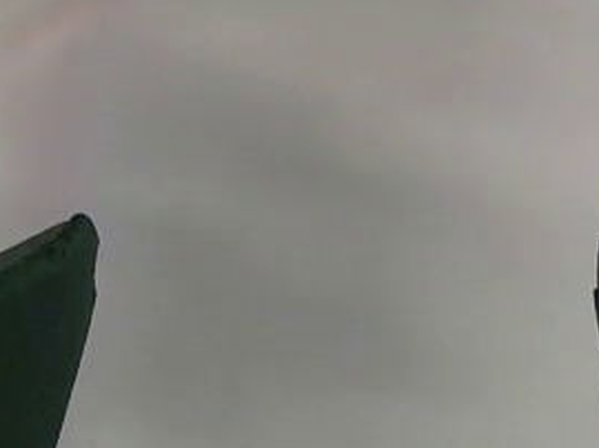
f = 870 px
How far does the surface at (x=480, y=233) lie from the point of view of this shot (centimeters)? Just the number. 32.2
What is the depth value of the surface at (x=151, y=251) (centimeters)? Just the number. 29.2
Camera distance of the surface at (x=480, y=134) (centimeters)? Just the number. 31.4
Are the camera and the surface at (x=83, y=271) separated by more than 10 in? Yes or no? No.
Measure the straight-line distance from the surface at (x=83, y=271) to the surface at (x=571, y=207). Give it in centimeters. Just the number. 22.8
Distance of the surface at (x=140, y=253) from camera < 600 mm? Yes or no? Yes.
